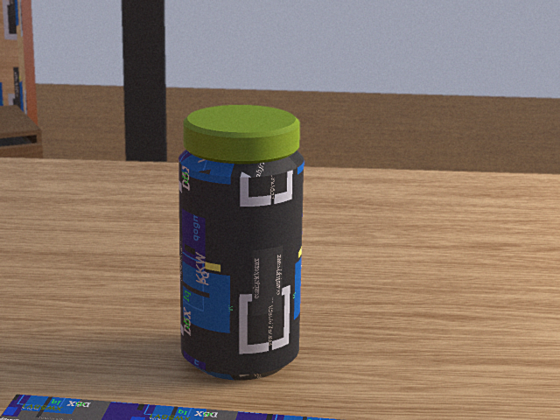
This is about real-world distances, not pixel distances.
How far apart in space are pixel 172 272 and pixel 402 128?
146.42 inches

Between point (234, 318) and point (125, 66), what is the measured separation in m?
2.500

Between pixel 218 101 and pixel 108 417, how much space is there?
427.8cm

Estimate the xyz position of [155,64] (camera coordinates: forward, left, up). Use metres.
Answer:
(2.985, 0.321, 0.375)

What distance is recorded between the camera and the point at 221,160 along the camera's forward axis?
1.748 ft

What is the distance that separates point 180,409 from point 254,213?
0.109m

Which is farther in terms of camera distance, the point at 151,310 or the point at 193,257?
the point at 151,310

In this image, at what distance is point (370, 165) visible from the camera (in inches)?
153.59

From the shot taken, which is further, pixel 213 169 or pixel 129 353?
pixel 129 353

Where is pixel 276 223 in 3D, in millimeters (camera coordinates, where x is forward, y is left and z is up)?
(544, 2, -6)

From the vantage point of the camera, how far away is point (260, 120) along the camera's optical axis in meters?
0.550

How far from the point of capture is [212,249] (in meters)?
0.546

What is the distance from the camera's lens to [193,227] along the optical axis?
0.549 metres

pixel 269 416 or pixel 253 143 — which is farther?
pixel 253 143

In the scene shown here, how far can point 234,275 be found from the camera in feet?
1.796

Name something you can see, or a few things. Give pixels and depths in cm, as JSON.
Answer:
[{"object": "jar", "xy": [240, 240], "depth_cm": 54.1}]

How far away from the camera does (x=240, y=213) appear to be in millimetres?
537

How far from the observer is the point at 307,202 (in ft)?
2.725
